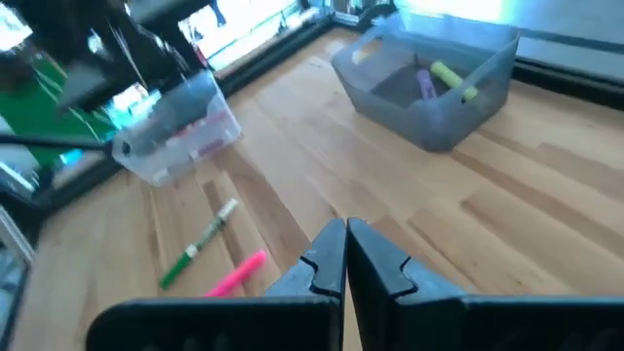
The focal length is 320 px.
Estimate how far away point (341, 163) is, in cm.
41.0
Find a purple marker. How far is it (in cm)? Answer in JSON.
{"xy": [427, 91], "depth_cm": 40.7}
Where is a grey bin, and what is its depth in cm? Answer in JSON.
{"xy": [414, 40], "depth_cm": 47.1}
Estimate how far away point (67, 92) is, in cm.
96.2
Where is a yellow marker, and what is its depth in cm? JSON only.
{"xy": [449, 77], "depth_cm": 40.8}
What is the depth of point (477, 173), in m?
0.324
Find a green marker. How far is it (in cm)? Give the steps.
Position in the image: (217, 223)
Opposite edges: (160, 287), (236, 201)
Apparent size = √((236 − 160)² + (287 − 201)²) = 115 px
Actual size ≈ 13.8 cm
Distance from the camera = focal length × actual size / apparent size = 320 × 13.8 / 115 = 38.4 cm
